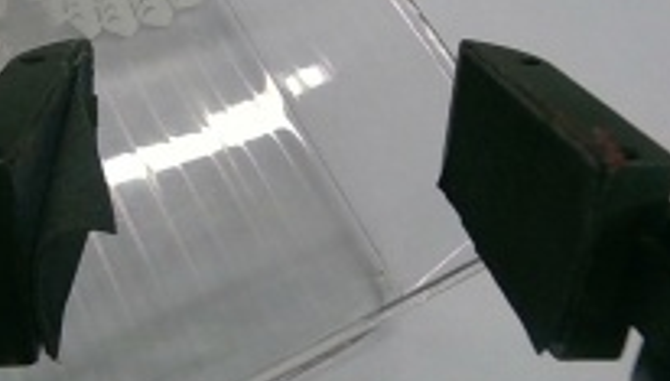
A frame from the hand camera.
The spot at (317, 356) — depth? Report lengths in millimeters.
The depth is 196 millimeters.
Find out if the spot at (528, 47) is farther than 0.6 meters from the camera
no
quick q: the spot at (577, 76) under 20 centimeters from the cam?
no
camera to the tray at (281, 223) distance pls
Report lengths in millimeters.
Roughly 208 millimeters.
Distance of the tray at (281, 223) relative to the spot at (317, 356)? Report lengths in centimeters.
Approximately 3.9 centimeters.
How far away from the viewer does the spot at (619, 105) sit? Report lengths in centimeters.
Estimated at 26.1 centimeters.
